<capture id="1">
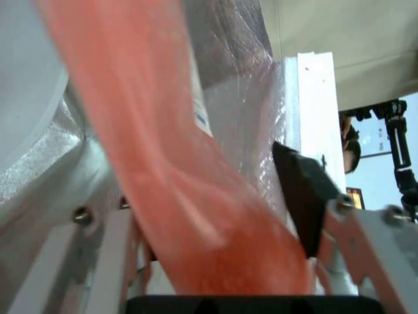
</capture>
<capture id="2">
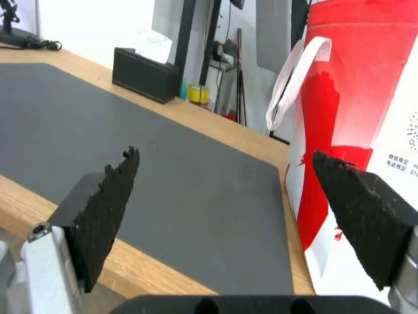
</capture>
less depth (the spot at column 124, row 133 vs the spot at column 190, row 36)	the spot at column 124, row 133
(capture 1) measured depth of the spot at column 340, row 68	57 centimetres
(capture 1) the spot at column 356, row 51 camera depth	54 centimetres
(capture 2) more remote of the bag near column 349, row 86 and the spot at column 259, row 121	the spot at column 259, row 121
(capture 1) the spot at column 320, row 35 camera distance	58 centimetres
